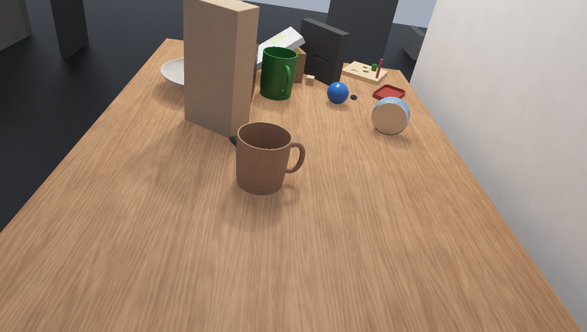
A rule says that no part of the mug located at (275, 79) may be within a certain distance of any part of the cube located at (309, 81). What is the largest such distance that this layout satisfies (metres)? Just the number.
0.078
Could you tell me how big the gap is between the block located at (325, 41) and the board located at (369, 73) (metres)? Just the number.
0.076
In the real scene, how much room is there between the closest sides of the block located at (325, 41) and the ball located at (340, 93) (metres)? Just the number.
0.077
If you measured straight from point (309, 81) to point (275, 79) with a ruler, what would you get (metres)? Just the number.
0.167
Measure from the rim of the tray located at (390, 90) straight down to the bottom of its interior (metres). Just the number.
0.009
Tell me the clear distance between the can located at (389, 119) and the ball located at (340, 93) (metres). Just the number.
0.097
